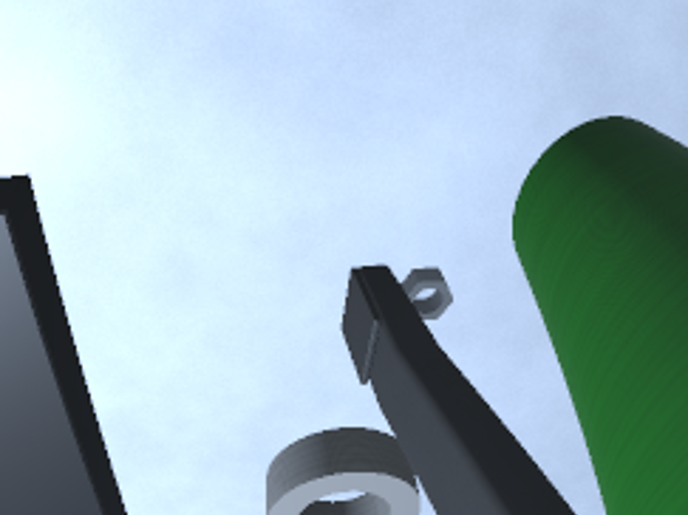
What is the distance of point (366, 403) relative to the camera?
0.206 meters

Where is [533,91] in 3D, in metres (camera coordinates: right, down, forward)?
(0.049, -0.040, 0.156)

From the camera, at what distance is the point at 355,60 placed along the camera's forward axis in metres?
0.145

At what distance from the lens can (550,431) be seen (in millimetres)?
229

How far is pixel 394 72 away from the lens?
148 mm

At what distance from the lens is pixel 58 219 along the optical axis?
6.12 inches

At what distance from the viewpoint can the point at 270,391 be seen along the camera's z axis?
7.79 inches

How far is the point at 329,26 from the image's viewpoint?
14.0 cm

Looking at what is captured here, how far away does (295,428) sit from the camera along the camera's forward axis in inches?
8.21

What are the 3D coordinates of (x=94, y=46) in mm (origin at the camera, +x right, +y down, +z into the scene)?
(-55, -48, 133)

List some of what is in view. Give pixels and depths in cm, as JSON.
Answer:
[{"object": "nut", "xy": [434, 298], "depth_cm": 18.3}]
